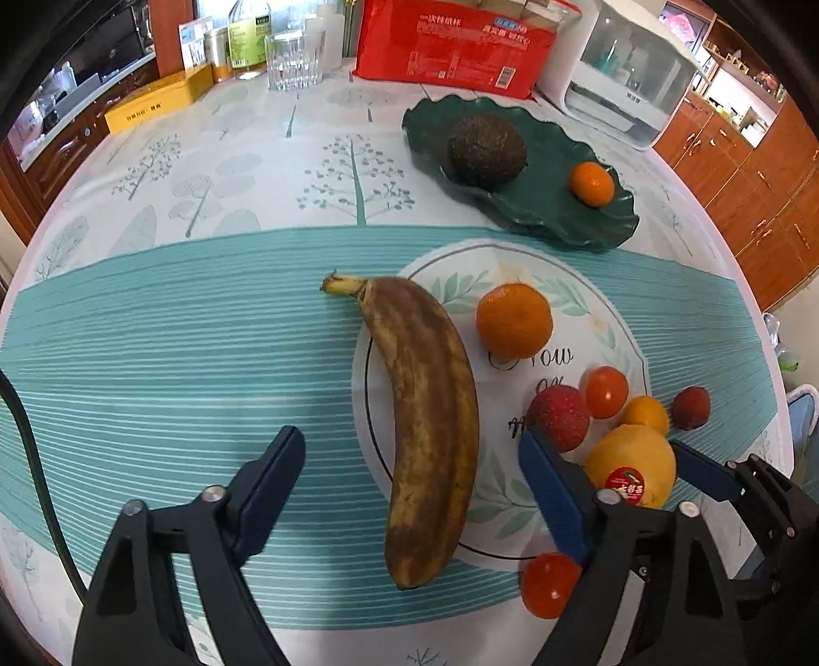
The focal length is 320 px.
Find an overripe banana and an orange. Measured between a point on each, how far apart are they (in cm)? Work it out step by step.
Overripe banana: pixel (416, 338), depth: about 13.1 cm
Orange: pixel (513, 317), depth: about 14.4 cm
Offset across the image: about 4.8 cm
Depth offset = 14.4 - 13.1 = 1.3 cm
Total distance = sqrt(offset across the image^2 + depth offset^2) = sqrt(4.8^2 + 1.3^2) = 5.0 cm
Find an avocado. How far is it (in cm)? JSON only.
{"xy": [487, 151], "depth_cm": 18.4}
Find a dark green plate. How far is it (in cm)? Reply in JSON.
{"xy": [538, 204], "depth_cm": 22.8}
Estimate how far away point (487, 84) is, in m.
0.34
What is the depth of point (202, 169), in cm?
20.7
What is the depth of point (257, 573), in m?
0.10
